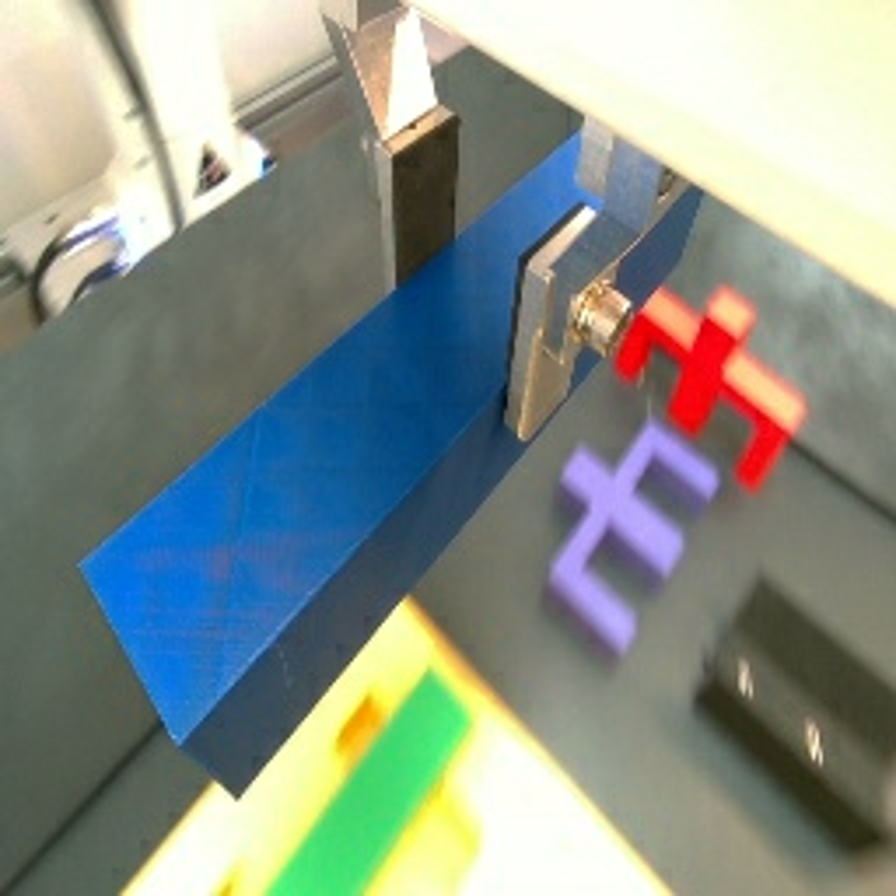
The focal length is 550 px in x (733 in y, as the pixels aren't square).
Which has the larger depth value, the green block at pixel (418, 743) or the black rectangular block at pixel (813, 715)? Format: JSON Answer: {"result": "black rectangular block"}
